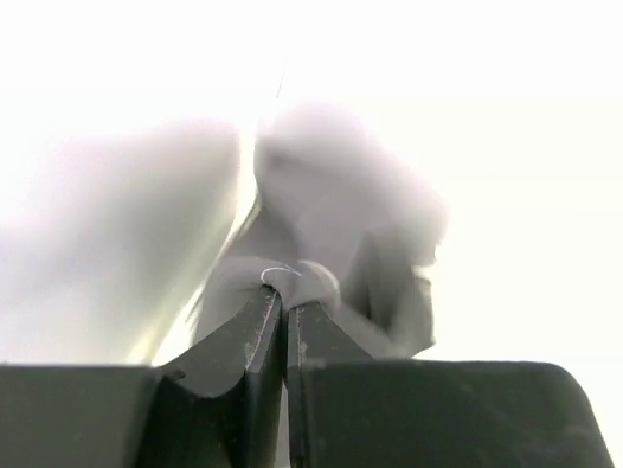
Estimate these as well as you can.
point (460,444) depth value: 31 mm
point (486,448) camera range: 31 mm
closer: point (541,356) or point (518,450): Point (518,450)
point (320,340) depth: 93 mm
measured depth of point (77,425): 32 mm
